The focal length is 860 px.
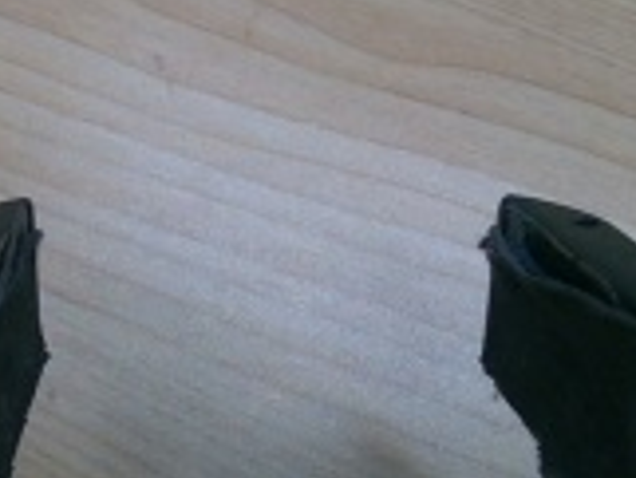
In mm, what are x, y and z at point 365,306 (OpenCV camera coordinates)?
(7, 10, 135)

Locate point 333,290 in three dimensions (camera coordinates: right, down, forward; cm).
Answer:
(0.2, 0.8, 13.5)

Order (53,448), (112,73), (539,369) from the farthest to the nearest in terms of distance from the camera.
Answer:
(112,73) → (53,448) → (539,369)

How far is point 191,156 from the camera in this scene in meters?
0.143

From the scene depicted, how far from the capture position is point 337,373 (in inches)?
5.09

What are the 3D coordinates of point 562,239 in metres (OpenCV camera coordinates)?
(0.024, 0.000, 0.089)

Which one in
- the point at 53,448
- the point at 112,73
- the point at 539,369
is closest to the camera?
the point at 539,369

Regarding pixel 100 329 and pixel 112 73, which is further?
pixel 112 73

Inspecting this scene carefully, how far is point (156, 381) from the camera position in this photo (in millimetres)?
124

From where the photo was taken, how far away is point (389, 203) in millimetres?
145

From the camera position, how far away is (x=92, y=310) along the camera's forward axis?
5.01 inches

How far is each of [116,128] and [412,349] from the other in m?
0.061

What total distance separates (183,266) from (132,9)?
0.055 metres

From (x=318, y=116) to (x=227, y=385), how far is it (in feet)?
0.169

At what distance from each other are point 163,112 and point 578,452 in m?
0.090

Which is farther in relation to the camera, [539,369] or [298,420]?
[298,420]

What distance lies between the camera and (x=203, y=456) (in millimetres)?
120

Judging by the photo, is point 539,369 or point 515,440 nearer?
point 539,369

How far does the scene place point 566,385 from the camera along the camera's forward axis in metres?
0.085

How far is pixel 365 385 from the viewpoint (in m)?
0.129

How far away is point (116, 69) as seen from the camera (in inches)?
5.88

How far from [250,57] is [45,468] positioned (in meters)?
0.080

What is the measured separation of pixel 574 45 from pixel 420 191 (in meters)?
0.047
